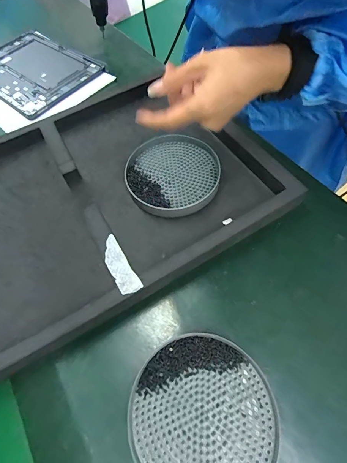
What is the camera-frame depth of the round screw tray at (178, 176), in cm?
37.7
